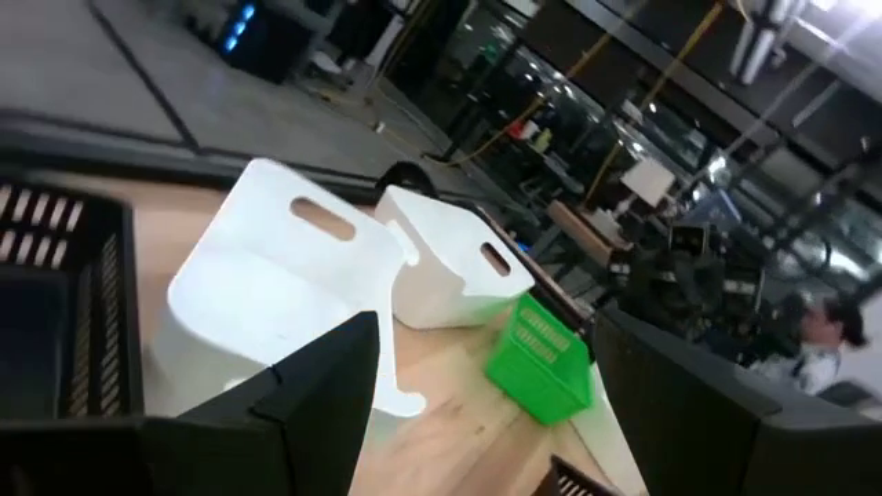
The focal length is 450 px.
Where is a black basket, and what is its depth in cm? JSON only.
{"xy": [69, 331], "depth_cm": 22.7}
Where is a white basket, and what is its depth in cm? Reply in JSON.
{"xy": [451, 291], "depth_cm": 43.4}
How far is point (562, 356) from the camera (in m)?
0.580
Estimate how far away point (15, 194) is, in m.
0.220
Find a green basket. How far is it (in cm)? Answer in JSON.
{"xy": [538, 365], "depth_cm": 45.0}
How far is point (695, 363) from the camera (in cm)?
7.4
